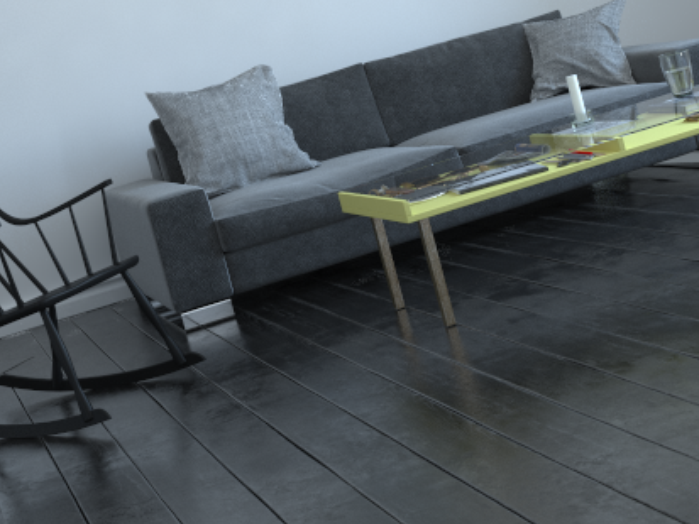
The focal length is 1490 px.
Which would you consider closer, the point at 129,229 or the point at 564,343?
the point at 564,343

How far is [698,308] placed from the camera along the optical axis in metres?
3.91

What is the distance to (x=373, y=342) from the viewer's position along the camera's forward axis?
445cm

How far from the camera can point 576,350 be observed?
3793 millimetres

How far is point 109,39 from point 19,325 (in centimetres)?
126

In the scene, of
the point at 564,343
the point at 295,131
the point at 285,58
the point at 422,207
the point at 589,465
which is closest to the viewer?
the point at 589,465

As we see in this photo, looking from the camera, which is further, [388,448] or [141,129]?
[141,129]

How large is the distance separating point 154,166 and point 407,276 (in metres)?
1.36

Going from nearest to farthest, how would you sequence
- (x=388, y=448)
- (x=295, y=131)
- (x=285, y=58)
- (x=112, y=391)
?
(x=388, y=448) → (x=112, y=391) → (x=295, y=131) → (x=285, y=58)

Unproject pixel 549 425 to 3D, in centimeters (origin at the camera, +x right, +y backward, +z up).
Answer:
(42, -328, -34)

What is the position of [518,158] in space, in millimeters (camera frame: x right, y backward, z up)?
(1138, -10146, 709)

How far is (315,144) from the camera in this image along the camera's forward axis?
6.12 metres

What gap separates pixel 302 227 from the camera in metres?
5.37

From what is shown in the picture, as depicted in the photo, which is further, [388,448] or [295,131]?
[295,131]

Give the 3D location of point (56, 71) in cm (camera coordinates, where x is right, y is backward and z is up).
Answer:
(-124, -620, 80)

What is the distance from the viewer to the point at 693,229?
487cm

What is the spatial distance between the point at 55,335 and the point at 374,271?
64.1 inches

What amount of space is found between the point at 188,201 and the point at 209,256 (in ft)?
0.68

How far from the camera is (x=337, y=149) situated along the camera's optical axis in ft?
20.2

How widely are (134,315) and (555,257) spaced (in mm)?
1828

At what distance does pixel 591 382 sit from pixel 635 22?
3.87m

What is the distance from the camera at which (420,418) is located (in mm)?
3568

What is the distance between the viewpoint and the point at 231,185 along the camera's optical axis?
5747 millimetres
